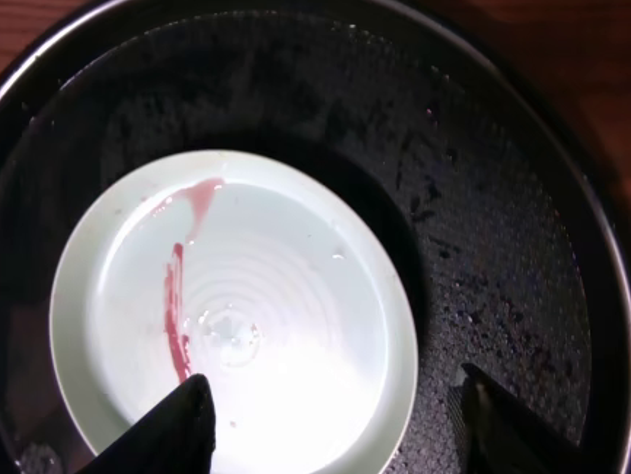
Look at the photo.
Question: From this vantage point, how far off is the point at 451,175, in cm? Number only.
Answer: 20.7

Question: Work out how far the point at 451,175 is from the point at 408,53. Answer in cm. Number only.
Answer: 5.7

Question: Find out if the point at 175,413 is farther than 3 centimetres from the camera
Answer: yes

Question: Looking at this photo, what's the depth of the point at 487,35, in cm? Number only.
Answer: 20.0

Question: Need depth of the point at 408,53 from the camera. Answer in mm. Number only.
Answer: 205

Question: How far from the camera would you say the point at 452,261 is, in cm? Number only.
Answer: 21.1

